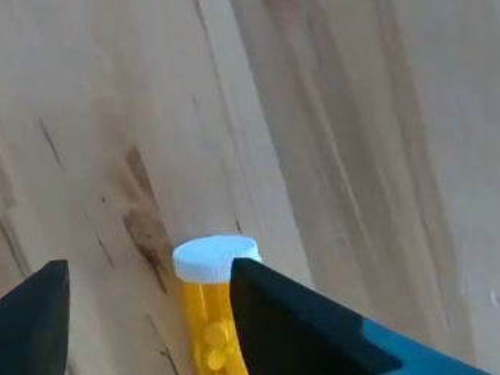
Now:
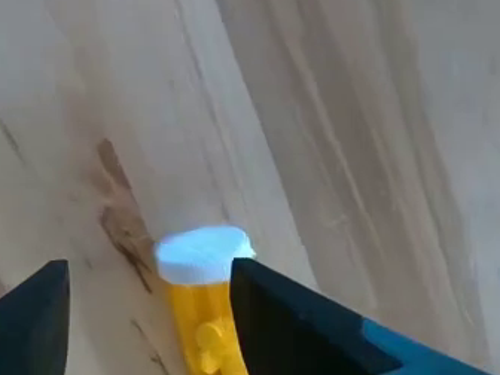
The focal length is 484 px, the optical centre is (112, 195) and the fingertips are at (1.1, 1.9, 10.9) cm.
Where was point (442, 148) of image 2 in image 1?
[438, 178]
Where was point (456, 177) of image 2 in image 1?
[449, 205]
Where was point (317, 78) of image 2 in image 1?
[327, 108]
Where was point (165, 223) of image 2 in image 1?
[183, 229]
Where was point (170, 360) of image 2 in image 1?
[178, 355]
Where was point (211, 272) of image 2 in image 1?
[222, 274]
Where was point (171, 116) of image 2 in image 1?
[194, 133]
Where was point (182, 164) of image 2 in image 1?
[201, 176]
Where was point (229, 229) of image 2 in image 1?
[241, 238]
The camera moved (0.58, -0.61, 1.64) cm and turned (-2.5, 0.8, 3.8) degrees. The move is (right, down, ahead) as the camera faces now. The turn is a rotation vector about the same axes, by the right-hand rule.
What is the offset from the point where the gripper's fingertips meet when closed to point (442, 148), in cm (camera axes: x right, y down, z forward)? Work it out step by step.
Same point in image 1: (438, 178)
Lens distortion: small
With the camera's turn undone = (438, 178) rotated by (2.5, -0.8, -3.8) degrees = (427, 136)
Parallax in x = 427 - 442 = -15 px
Pixels from centre = 427 - 112 = 315 px
Depth = (focal length * move right - pixels from centre * move ahead) / parallax = (484 * 0.58 - 315 * 1.64) / (-15) = (280.72 - 516.6) / (-15) = -235.88 / (-15) = 15.7 cm
Right of the camera = (x - centre x) * depth / focal length = (442 - 112) * 15.7 / 484 = 10.7 cm
Down from the camera = (y - centre y) * depth / focal length = (148 - 195) * 15.7 / 484 = -1.5 cm
Offset = (right, down, depth) - fingertips = (10.7, -1.5, 15.7) - (1.1, 1.9, 10.9) = (9.6, -3.4, 4.8) cm
Is that point where the fingertips would close? no
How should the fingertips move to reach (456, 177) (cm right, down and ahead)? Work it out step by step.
Same point in image 1: (449, 205)
Lens distortion: small
With the camera's turn undone = (449, 205) rotated by (2.5, -0.8, -3.8) degrees = (439, 162)
Parallax in x = 439 - 456 = -17 px
Pixels from centre = 439 - 112 = 327 px
Depth = (focal length * move right - pixels from centre * move ahead) / parallax = (484 * 0.58 - 327 * 1.64) / (-17) = (280.72 - 536.28) / (-17) = -255.56 / (-17) = 15.0 cm
Right of the camera = (x - centre x) * depth / focal length = (456 - 112) * 15.0 / 484 = 10.7 cm
Down from the camera = (y - centre y) * depth / focal length = (177 - 195) * 15.0 / 484 = -0.6 cm
Offset = (right, down, depth) - fingertips = (10.7, -0.6, 15.0) - (1.1, 1.9, 10.9) = (9.6, -2.5, 4.1) cm
Is that point where the fingertips would close? no
